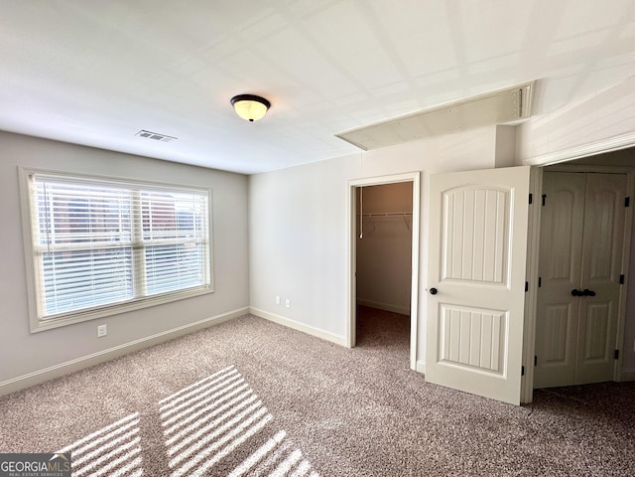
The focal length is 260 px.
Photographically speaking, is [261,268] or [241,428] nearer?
[241,428]

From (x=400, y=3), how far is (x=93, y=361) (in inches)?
161

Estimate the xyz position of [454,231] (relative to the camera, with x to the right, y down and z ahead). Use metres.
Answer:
(1.27, -0.07, 2.39)

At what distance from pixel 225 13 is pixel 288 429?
2.53m

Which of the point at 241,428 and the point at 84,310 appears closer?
the point at 241,428

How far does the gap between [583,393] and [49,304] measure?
205 inches

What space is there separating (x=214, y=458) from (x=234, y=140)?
262 cm

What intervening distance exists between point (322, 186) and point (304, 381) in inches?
91.2

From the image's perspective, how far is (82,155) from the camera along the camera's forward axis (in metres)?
2.80

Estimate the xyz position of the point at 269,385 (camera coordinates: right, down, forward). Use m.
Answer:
(-0.47, 1.42, 2.53)

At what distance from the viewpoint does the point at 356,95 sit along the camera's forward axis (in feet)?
5.81

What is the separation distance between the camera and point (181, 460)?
1699mm

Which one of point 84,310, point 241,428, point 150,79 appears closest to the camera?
point 150,79

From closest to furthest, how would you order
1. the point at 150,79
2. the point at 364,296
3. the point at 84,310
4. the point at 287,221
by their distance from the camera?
the point at 150,79, the point at 84,310, the point at 287,221, the point at 364,296

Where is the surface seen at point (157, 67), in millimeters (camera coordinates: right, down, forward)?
(-886, -946, 1437)

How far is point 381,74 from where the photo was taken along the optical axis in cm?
152

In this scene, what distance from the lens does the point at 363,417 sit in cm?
208

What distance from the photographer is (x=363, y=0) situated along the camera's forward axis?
1024 mm

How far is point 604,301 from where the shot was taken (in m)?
2.47

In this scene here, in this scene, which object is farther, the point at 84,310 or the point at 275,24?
the point at 84,310

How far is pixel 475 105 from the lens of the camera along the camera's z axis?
1.89 meters

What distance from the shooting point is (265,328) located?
3939 mm

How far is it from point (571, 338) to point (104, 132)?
4813mm
